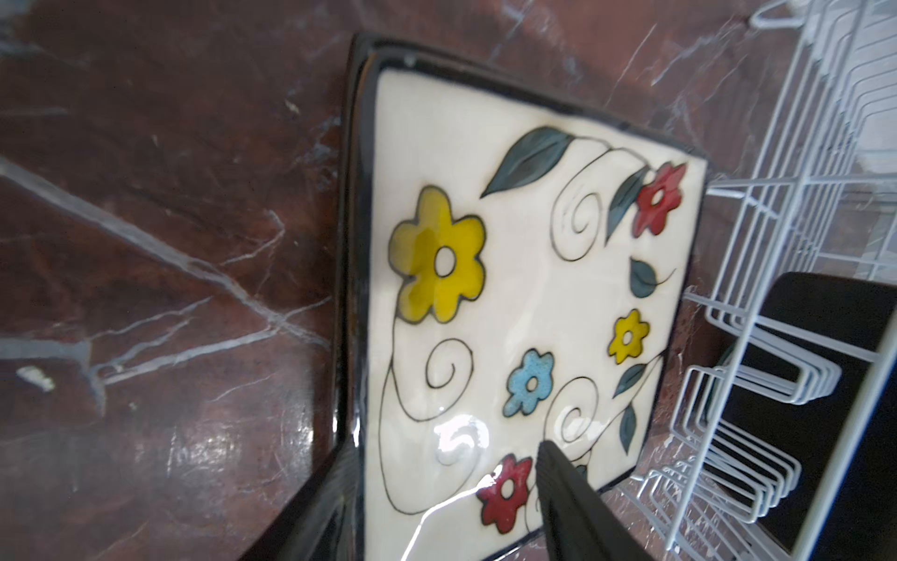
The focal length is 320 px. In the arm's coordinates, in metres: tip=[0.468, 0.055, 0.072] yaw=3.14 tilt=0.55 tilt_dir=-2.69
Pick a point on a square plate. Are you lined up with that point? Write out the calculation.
Square plate: at (518, 211)
Spot straight below the gripper: (400, 398)
Error right in the picture ≈ 0.059 m
Error up in the picture ≈ 0.066 m
Picture right, in the arm's axes = (cos(yaw), sin(yaw)) = (cos(3.14), sin(3.14)) = (-1.000, 0.002)
Picture up, in the arm's axes = (-sin(yaw), cos(yaw)) = (-0.002, -1.000)
Move = error right * picture right + error up * picture up = 0.059 * (-1.000, 0.002) + 0.066 * (-0.002, -1.000) = (-0.059, -0.066) m
New position = tip + move = (0.468, 0.055) + (-0.059, -0.066) = (0.409, -0.011) m
Length of the move = sqrt((-0.059)^2 + (-0.066)^2) = 0.089 m
Lined up (within 0.02 m)? 0.089 >= 0.02, so no
